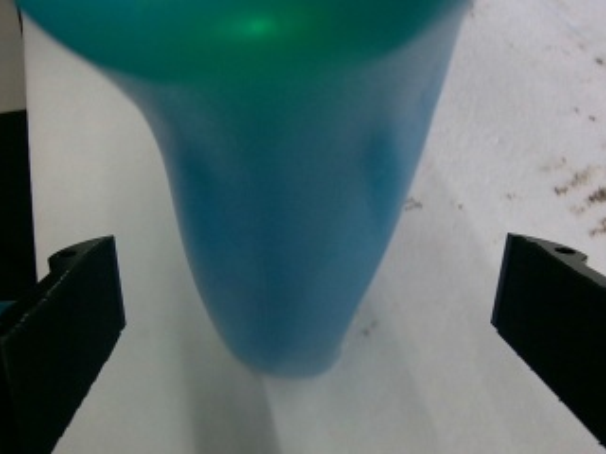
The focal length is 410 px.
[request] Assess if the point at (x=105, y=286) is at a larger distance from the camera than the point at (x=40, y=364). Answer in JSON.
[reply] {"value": true}
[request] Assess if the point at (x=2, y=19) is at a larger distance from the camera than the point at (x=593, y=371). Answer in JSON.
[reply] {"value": true}
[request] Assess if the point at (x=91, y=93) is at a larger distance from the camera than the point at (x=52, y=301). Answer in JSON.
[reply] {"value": true}
